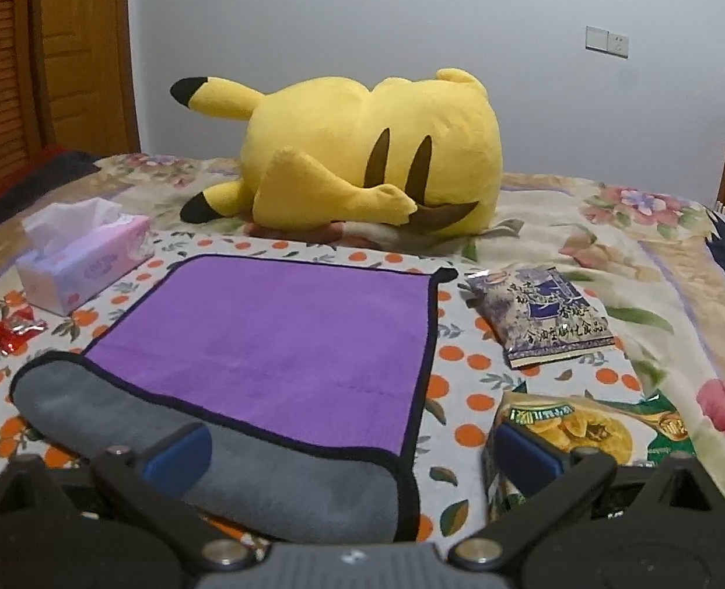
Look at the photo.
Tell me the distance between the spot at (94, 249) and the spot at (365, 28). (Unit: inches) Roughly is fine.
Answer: around 54 in
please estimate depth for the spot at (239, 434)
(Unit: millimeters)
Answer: around 254 mm
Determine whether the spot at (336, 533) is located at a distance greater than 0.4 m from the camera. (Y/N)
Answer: N
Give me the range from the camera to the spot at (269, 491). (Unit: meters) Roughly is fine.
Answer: around 0.21 m
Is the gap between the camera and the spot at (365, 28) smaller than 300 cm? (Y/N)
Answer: Y
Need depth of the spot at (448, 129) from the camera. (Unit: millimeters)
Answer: around 513 mm
